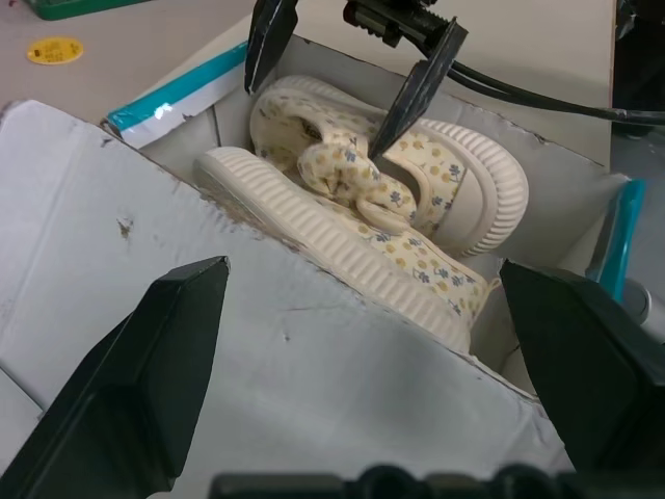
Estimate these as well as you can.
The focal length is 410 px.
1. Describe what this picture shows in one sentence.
A pair of cream floral shoes lies in a worn white cardboard box, with black gripper jaws in the foreground and another gripper reaching in from above.
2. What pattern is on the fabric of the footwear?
It has a print of small yellow and blue-grey flowers on a cream background.
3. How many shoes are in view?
Two
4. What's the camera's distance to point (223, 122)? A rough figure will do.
238 mm
